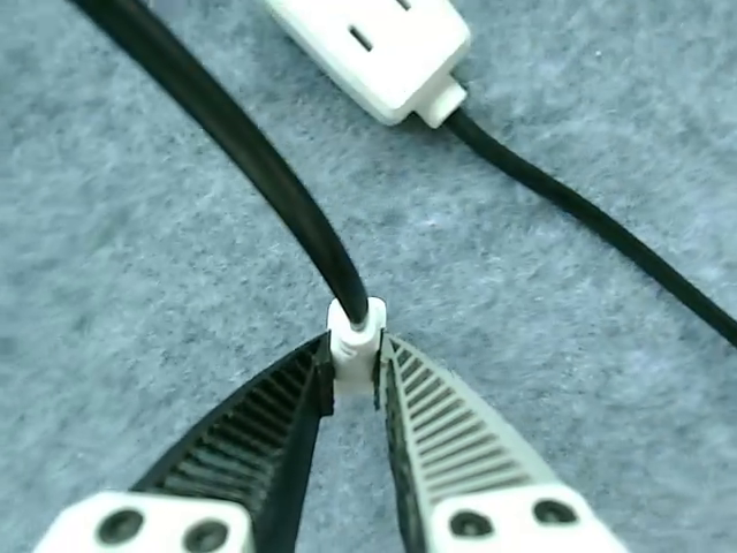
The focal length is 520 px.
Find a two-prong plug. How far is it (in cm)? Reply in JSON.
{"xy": [354, 332], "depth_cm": 12.0}
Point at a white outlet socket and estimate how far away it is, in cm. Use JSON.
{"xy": [371, 44], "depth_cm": 11.2}
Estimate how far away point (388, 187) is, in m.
0.135
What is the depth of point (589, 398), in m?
0.141
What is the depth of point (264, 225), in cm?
13.8
